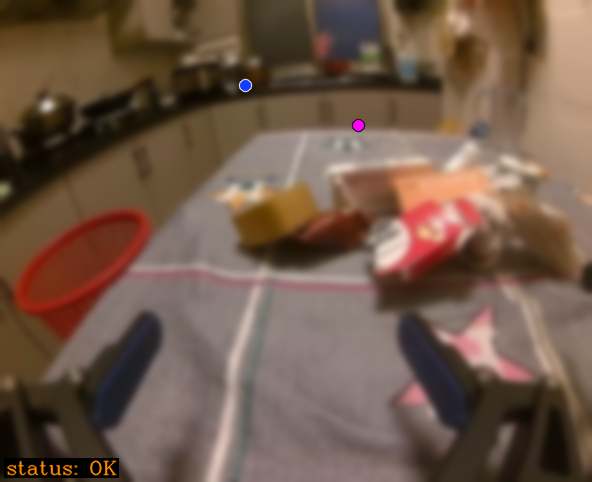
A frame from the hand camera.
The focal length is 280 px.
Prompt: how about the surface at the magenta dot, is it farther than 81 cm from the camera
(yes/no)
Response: yes

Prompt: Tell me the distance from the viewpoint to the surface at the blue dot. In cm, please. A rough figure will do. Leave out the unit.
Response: 175

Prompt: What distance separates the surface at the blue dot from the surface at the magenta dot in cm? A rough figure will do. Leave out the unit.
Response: 89

